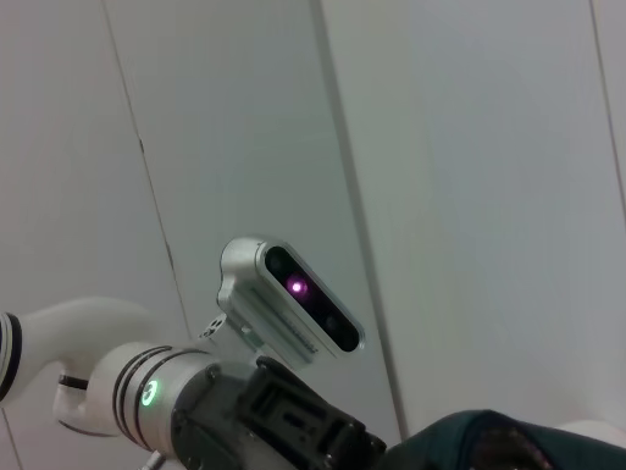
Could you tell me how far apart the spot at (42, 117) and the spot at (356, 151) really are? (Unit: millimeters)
564 millimeters

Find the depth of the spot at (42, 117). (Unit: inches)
Roughly 53.0 inches.

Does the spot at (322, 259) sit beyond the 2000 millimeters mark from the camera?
No

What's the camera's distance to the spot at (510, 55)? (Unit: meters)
The depth is 0.727 meters.

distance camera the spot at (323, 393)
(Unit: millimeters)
About 1415 millimeters from the camera.

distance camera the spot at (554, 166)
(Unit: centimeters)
The camera is 70.3 centimeters from the spot at (554, 166).

